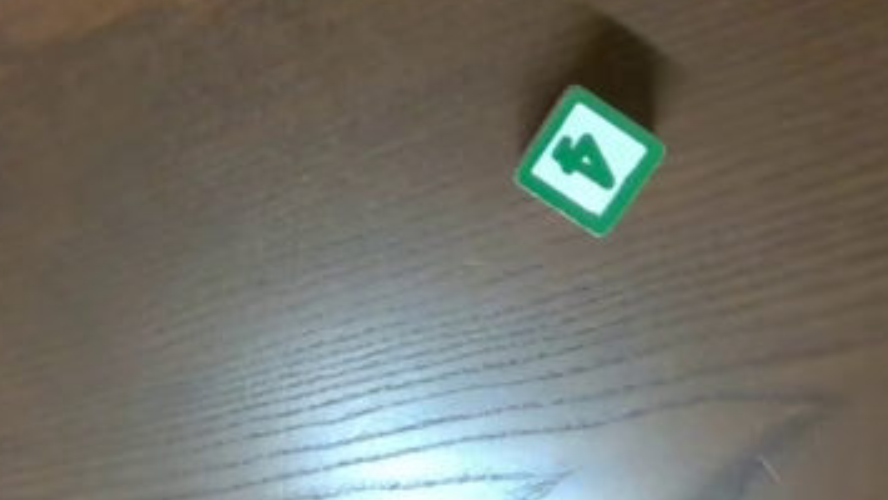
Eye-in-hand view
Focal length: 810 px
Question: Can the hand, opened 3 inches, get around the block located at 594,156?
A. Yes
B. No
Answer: A. Yes

